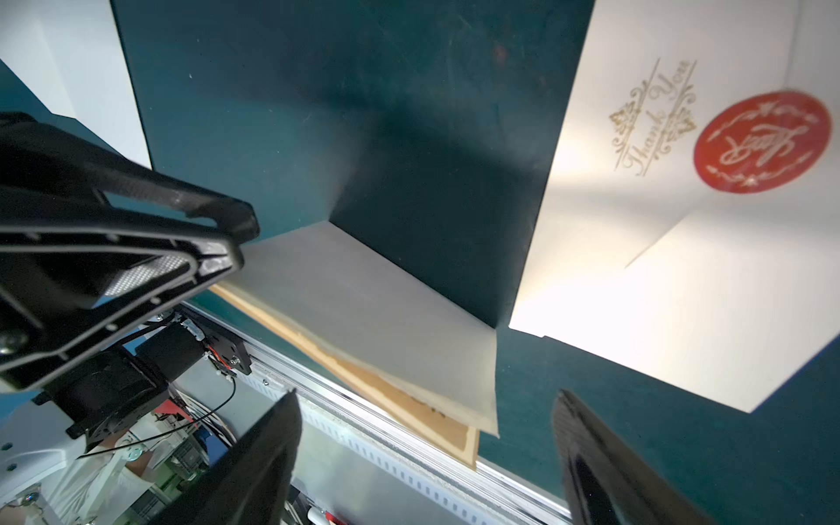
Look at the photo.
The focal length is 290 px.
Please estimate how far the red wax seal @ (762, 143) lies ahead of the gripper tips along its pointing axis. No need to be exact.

0.04 m.

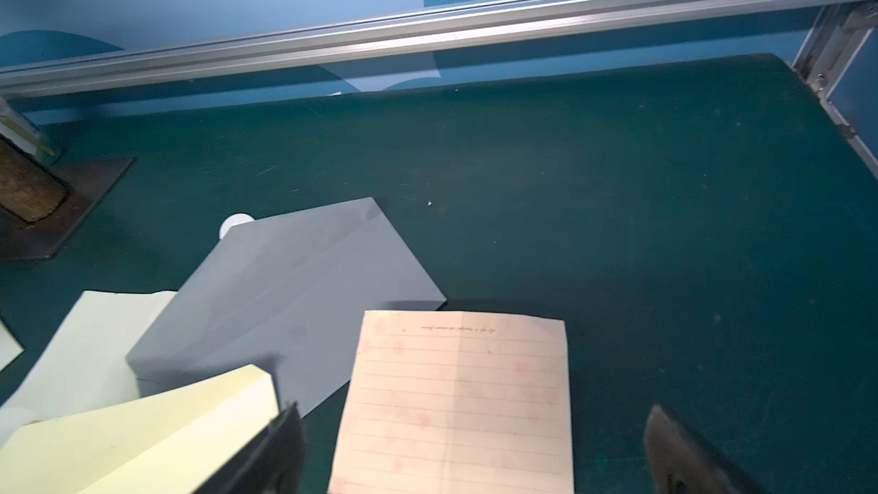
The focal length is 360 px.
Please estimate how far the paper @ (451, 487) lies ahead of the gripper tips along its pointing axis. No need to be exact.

0.06 m.

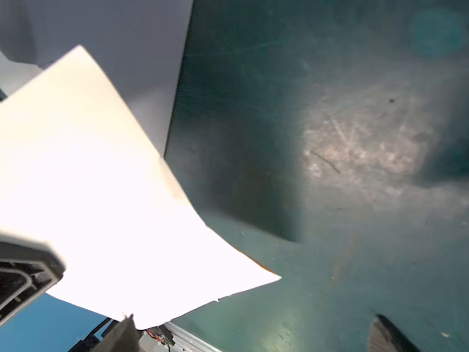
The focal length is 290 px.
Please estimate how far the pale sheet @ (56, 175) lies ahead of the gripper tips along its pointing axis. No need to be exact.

0.04 m.

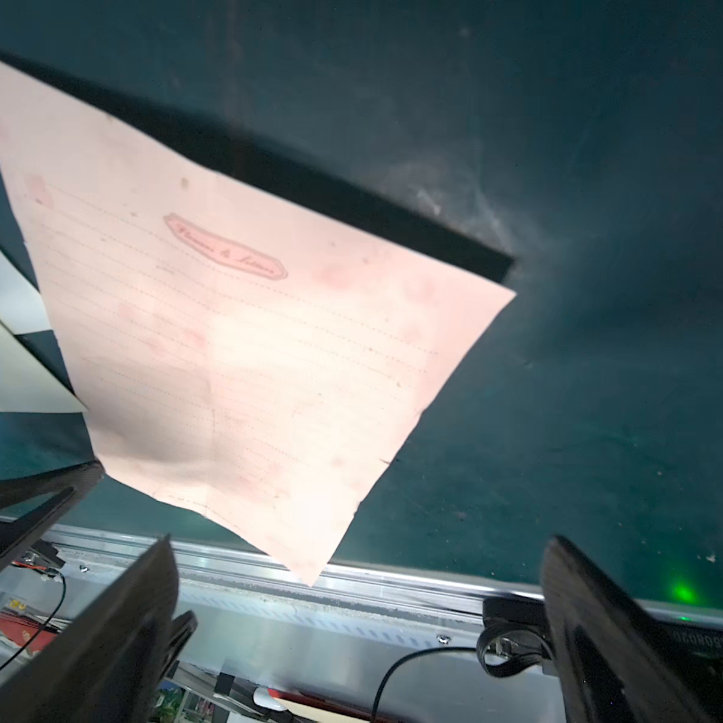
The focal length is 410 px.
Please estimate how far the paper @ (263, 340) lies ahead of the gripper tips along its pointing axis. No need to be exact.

0.06 m.

